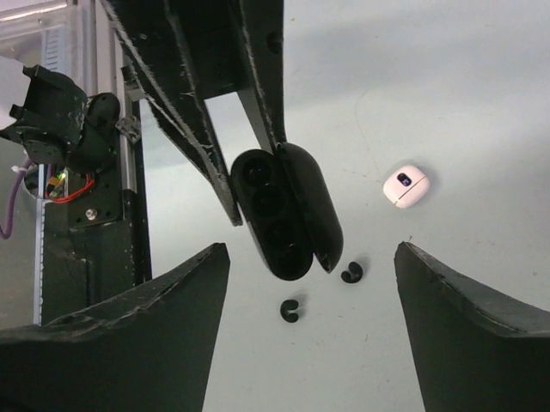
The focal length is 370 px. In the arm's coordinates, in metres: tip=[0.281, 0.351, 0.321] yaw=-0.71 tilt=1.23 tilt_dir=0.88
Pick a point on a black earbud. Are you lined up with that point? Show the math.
Black earbud: at (290, 305)
Where the gripper would land if lowered straight down: (314, 262)
Gap right in the image ≈ -0.039 m
Gap up in the image ≈ 0.004 m
Image right, in the arm's axes = (cos(yaw), sin(yaw)) = (cos(-0.71), sin(-0.71)) = (0.758, -0.652)
Image up, in the arm's axes = (-sin(yaw), cos(yaw)) = (0.652, 0.758)
Move = gap right · image right + gap up · image up = -0.039 · (0.758, -0.652) + 0.004 · (0.652, 0.758) = (-0.027, 0.028) m
Goal = tip + move = (0.281, 0.351) + (-0.027, 0.028) = (0.254, 0.379) m
Distance to move = √((-0.027)² + 0.028²) = 0.039 m
Lined up (within 0.02 m)? 0.039 ≥ 0.02, so no
